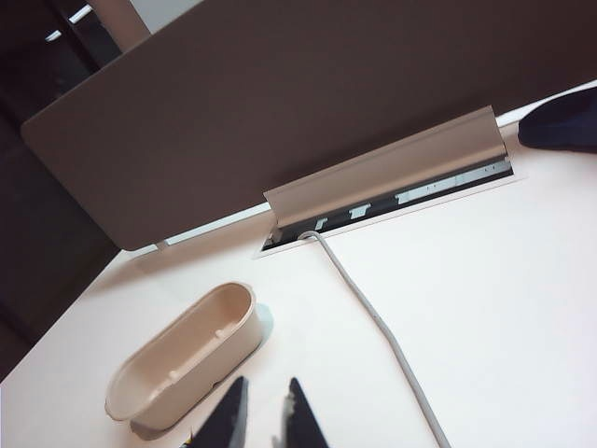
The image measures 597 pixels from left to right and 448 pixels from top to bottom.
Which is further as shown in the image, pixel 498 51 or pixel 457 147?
pixel 457 147

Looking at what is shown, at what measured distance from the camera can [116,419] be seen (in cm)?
40.8

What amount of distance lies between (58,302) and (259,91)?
296.5 cm

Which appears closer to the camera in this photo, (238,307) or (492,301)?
(492,301)

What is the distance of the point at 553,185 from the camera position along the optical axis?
449mm

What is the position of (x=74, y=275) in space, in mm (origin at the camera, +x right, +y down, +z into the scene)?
(-1679, 389, 3118)

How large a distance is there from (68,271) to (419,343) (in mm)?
3275

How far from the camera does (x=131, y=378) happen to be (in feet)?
1.588

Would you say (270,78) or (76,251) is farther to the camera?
(76,251)

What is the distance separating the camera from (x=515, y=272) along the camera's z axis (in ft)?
1.240

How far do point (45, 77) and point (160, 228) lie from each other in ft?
9.767

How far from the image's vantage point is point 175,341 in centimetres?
51.2

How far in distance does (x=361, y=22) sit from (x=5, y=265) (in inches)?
118.47

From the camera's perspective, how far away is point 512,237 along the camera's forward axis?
41.5cm

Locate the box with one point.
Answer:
(184, 357)

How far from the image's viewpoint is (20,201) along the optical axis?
2.901 meters

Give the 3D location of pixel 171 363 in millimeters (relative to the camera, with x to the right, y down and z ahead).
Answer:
(-159, 168, 509)

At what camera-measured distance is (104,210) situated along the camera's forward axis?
87.3 cm
